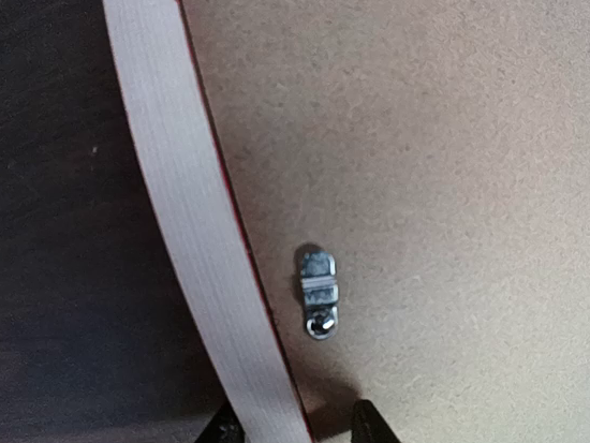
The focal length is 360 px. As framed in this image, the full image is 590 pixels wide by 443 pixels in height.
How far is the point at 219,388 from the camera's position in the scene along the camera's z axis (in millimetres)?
97

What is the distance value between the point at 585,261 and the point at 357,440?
92mm

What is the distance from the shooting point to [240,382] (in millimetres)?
78

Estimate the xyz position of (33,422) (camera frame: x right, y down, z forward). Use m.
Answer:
(-0.093, 0.071, 0.091)

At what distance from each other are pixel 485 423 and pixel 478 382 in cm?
2.2

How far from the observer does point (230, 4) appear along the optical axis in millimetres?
73

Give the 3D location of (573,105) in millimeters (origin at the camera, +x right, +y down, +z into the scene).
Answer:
(84, -36, 83)

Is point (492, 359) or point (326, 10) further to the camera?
point (492, 359)

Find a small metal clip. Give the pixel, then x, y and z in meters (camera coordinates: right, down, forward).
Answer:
[319, 295], at (0.006, 0.018, 0.085)

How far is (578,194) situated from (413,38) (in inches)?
2.77

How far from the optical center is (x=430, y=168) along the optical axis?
0.082 meters

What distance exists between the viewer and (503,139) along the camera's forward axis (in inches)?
3.25

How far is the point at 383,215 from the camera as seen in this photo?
84 mm

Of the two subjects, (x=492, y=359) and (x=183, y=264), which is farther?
(x=492, y=359)

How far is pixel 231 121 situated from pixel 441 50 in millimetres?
54

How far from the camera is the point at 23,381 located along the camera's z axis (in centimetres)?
8.9

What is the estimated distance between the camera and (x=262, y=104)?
7.8cm
